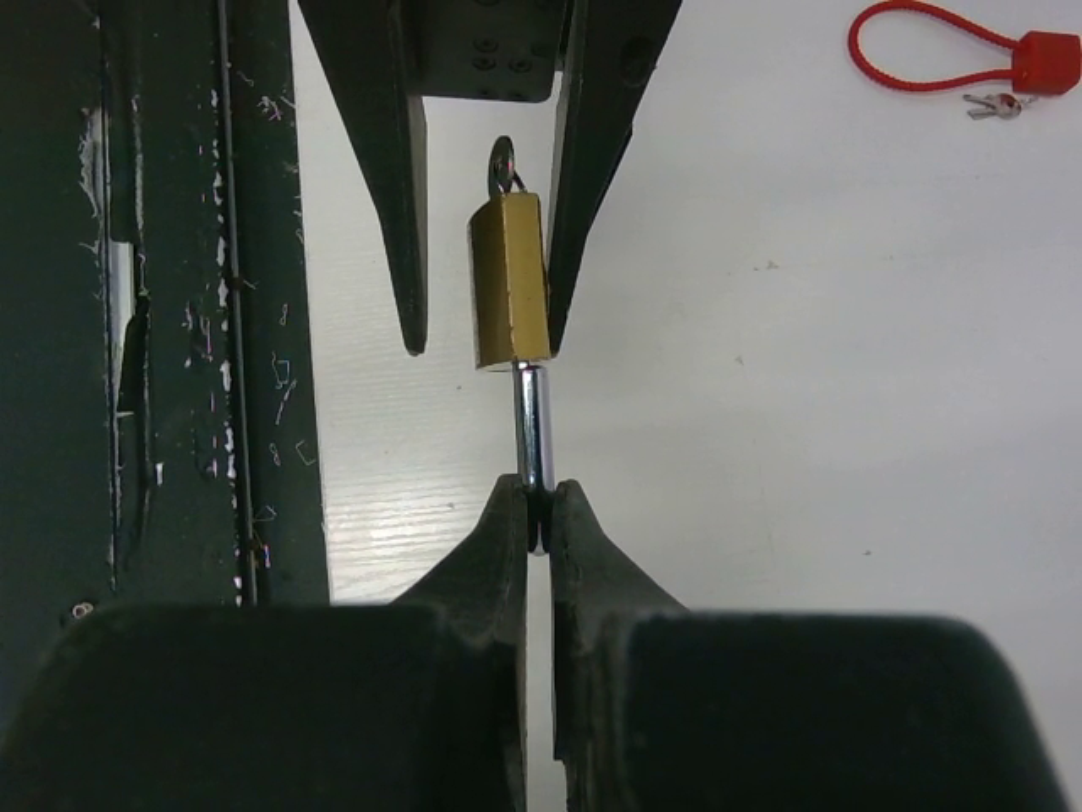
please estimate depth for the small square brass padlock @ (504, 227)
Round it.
15 cm
